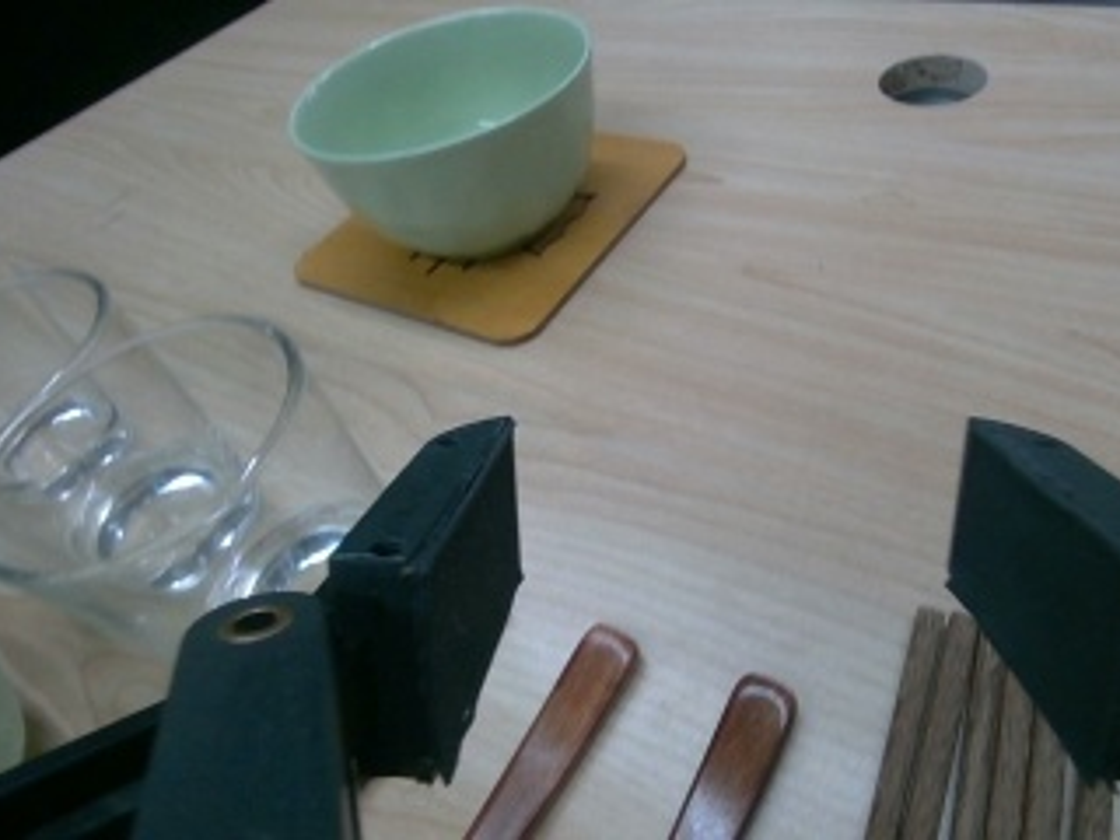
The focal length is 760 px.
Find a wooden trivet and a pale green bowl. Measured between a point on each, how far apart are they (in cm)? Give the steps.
Wooden trivet: at (495, 299), depth ≈ 30.3 cm
Pale green bowl: at (411, 124), depth ≈ 34.5 cm
Offset in the image plane ≈ 9.9 cm
Depth offset = 34.5 - 30.3 = 4.2 cm
Total distance = √(offset in the image plane² + depth offset²) = √(9.9² + 4.2²) = 10.8 cm
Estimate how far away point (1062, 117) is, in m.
0.324
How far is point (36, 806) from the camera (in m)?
0.058
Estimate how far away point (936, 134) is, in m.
0.332
